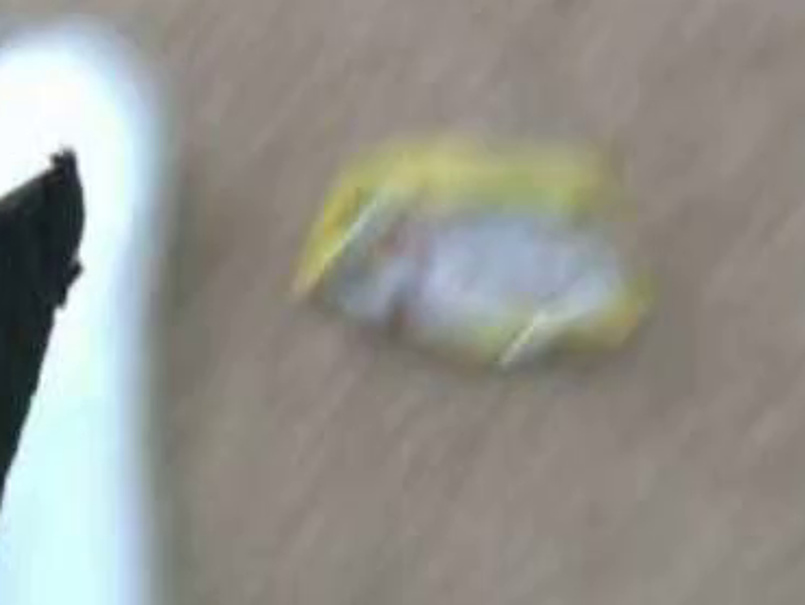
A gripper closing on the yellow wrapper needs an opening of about 8.2 centimetres.
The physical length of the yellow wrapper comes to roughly 11.8 centimetres.
